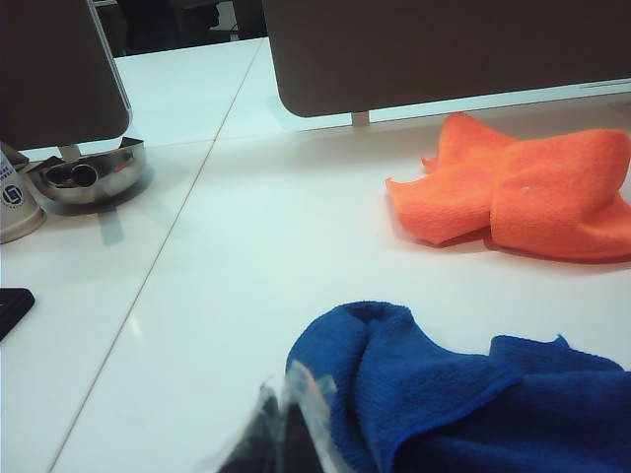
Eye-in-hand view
[INFO] d(the thick blue towel @ 463,395, the metal dish @ 94,176) (cm): 41.6
[INFO] closest between the metal dish @ 94,176 and the thick blue towel @ 463,395: thick blue towel
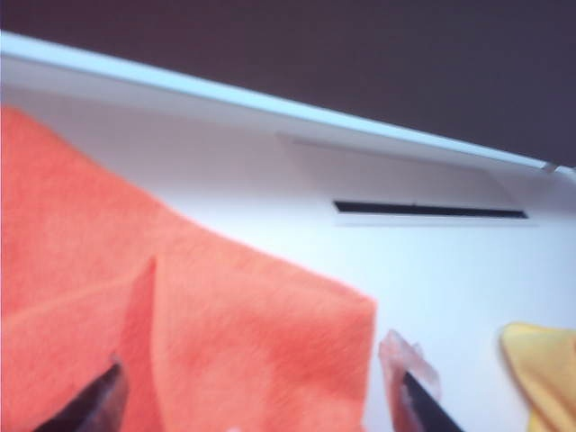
[INFO] d(the spot at 237,173, the rag @ 181,334) (cm): 15.5
[INFO] closest between the rag @ 181,334 and the spot at 314,14: rag @ 181,334
